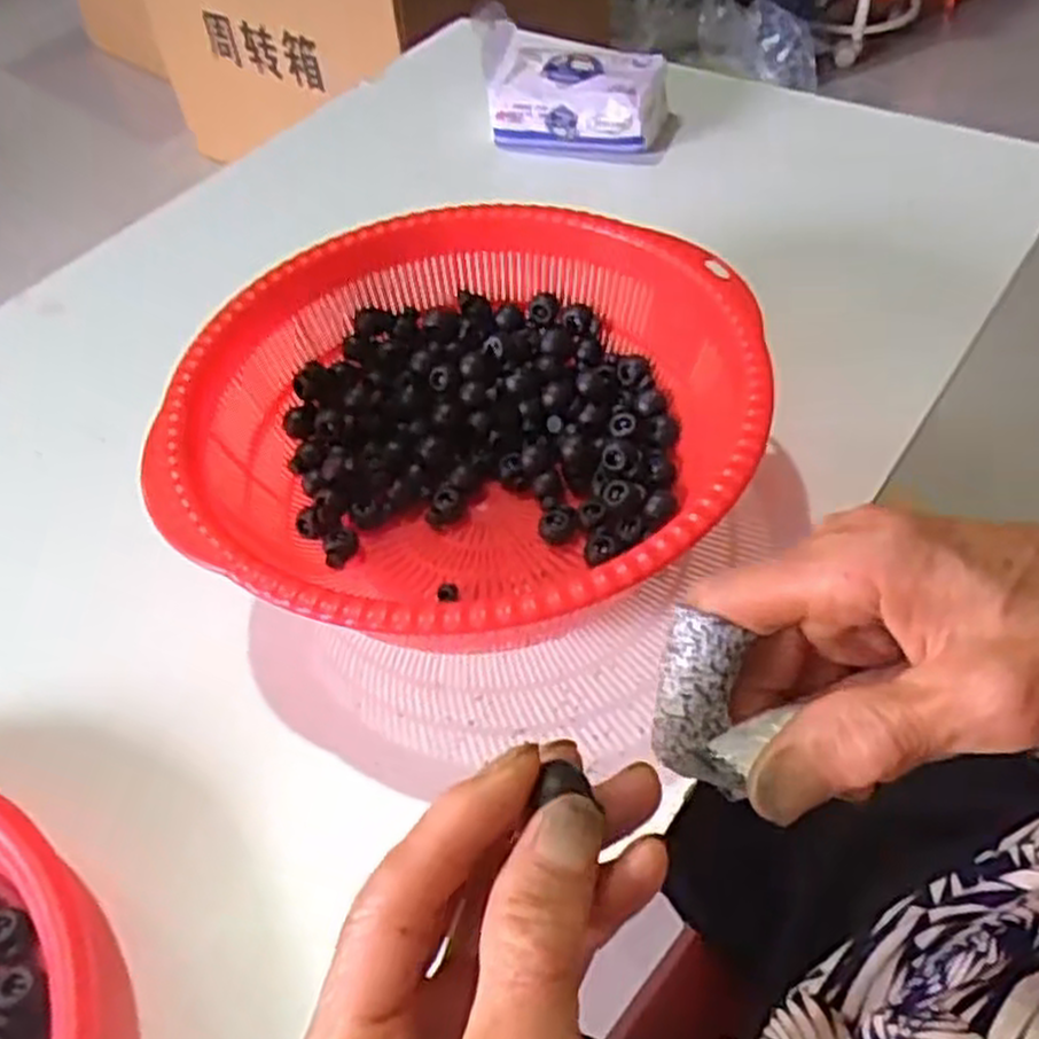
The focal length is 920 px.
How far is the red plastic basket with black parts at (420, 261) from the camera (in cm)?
39.5
